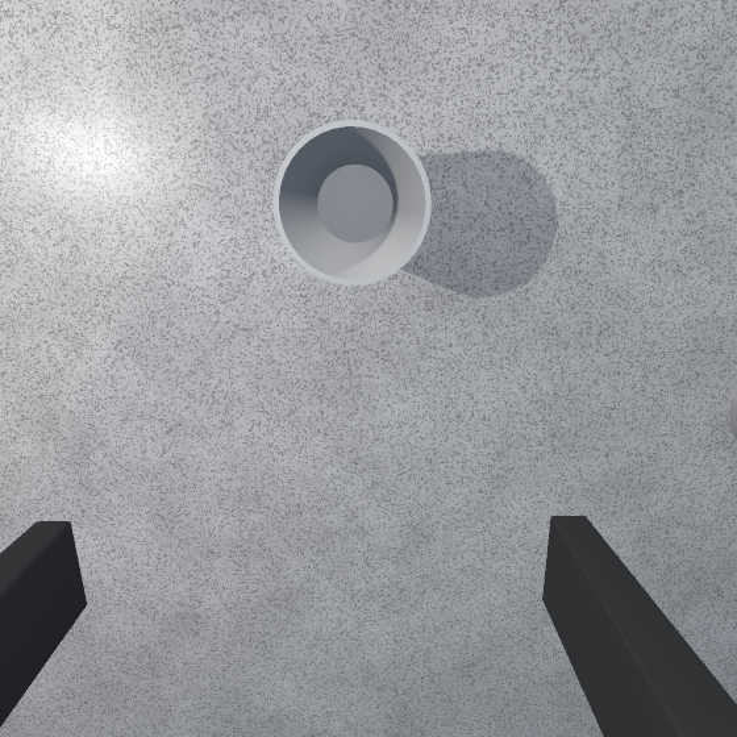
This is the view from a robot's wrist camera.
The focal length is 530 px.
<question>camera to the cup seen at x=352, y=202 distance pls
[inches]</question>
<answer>About 14.2 inches</answer>
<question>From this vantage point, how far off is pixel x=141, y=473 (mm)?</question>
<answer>About 427 millimeters</answer>
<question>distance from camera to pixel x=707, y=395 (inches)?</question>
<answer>About 16.1 inches</answer>
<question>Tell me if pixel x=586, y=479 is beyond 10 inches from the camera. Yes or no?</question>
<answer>Yes</answer>
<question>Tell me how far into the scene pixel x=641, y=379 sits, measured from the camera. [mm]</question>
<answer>About 405 millimeters</answer>
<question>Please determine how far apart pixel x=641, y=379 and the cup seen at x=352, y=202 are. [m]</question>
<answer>About 0.255 meters</answer>
